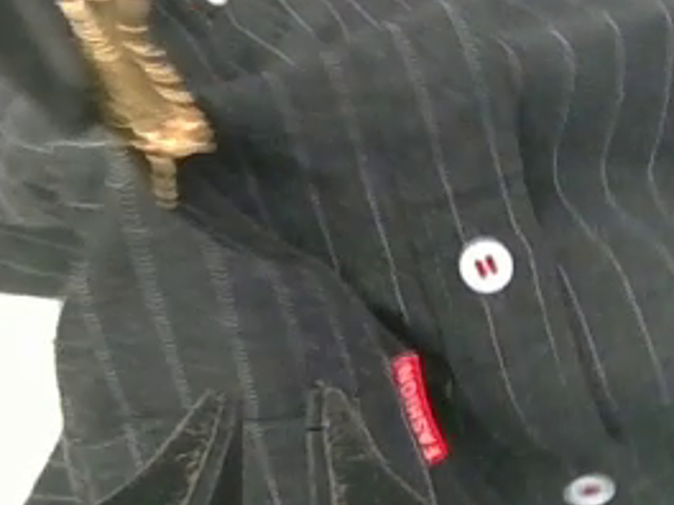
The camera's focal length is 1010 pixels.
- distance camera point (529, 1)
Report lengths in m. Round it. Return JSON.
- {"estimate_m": 0.34}
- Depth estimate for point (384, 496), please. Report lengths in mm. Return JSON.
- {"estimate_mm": 100}
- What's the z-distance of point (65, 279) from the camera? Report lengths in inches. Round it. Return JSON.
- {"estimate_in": 15}
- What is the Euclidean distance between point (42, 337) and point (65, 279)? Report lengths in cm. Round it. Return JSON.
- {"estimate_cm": 3}
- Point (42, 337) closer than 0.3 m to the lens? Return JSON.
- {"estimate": false}
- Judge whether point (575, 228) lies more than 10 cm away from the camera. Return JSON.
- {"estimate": true}
